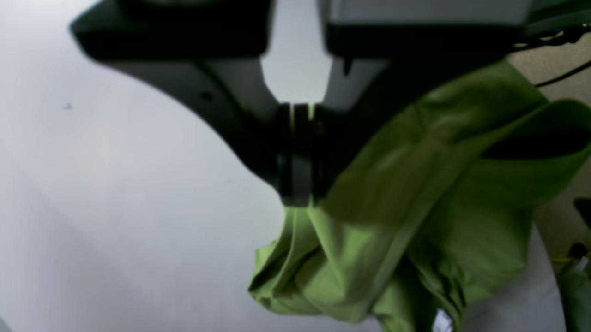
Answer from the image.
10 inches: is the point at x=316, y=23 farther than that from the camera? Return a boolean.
False
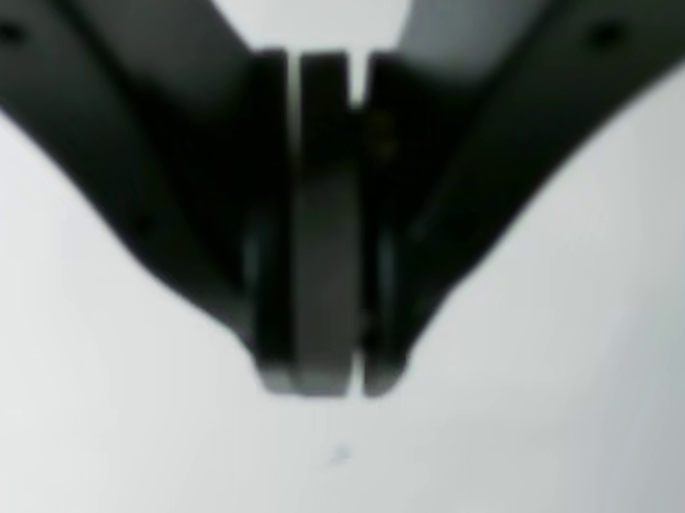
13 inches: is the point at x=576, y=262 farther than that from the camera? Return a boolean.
False
